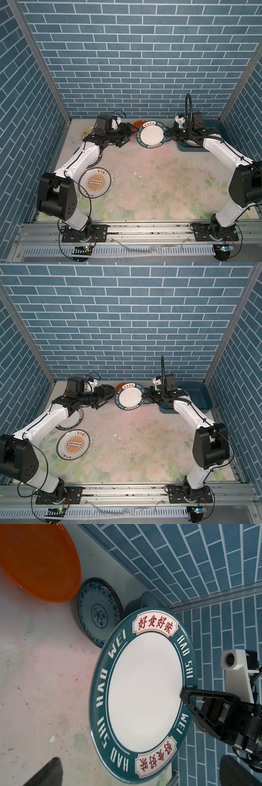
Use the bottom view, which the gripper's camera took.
offset from gripper axis to the glossy round orange plate seen at x=29, y=550 ... 172 mm to the left, 123 mm up
jaw tip to the round teal-patterned plate seen at x=100, y=612 distance ... 357 mm
sensor-to-glossy round orange plate seen at x=29, y=550 distance ... 266 mm
